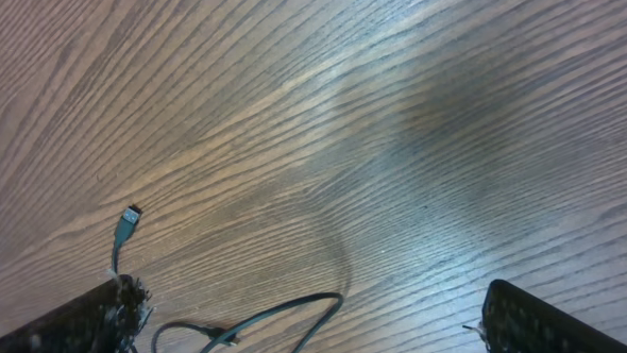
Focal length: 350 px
Query: How far back from the lens is the spot at (350, 264)?
Result: ~27.2cm
Query: depth of the spot at (225, 196)
Result: ~28.3cm
Query: Of the two, the spot at (558, 103) and the spot at (128, 129), which is closest to the camera?
Result: The spot at (558, 103)
Query: Which one is less deep in the scene, the spot at (401, 261) or the spot at (222, 254)?
Result: The spot at (401, 261)
Query: What is the Euclidean distance between the spot at (128, 129) and the spot at (332, 238)?
Result: ~19.2cm
Query: depth of the spot at (332, 238)
Result: ~26.8cm
Query: How far from the spot at (558, 103) is the spot at (225, 196)?
Result: ~23.8cm
Query: Can you estimate how far the spot at (222, 254) is from the spot at (401, 261)?
Result: ~15.3cm
